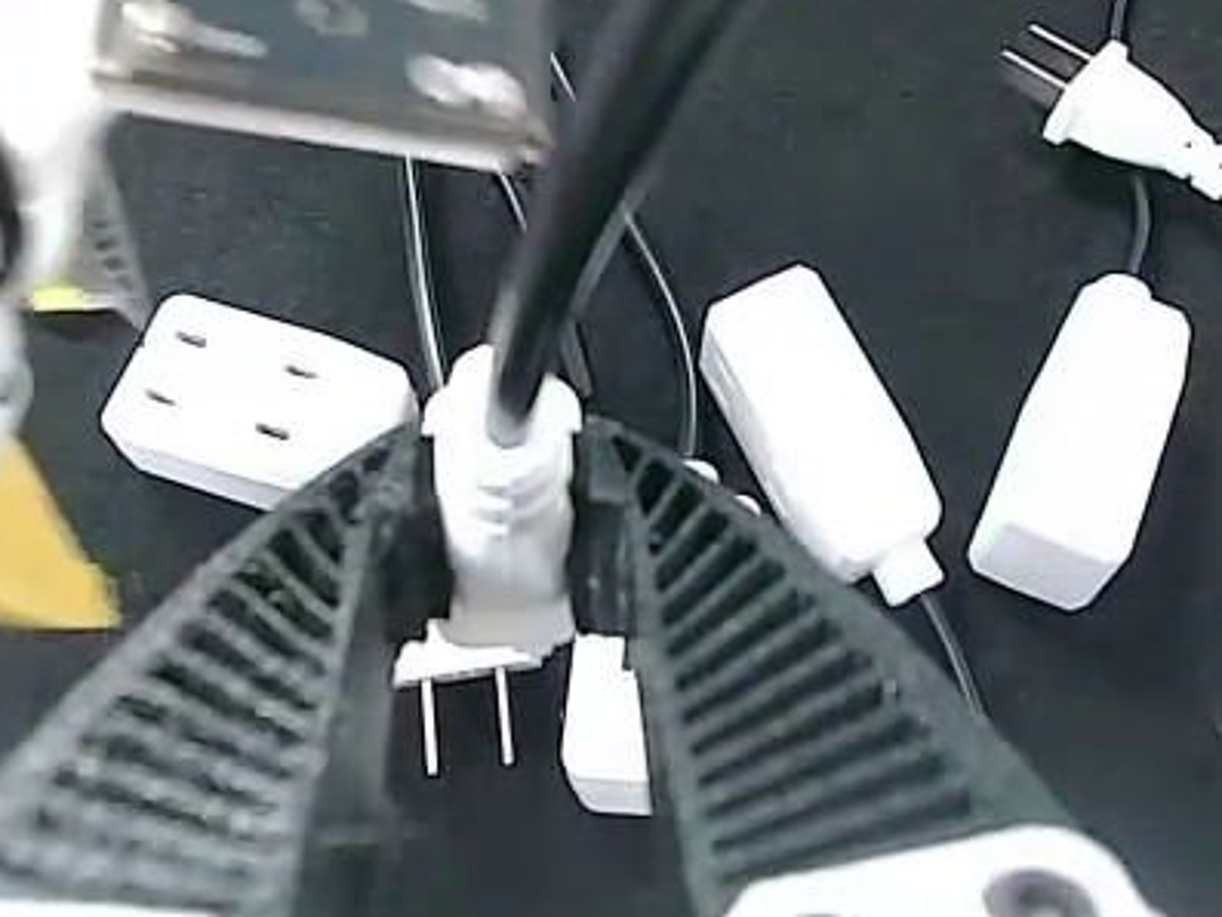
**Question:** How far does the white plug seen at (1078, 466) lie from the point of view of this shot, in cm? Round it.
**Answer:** 22 cm

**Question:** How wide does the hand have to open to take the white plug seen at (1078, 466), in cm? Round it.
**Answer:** 2 cm

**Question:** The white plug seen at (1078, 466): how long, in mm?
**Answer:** 55 mm

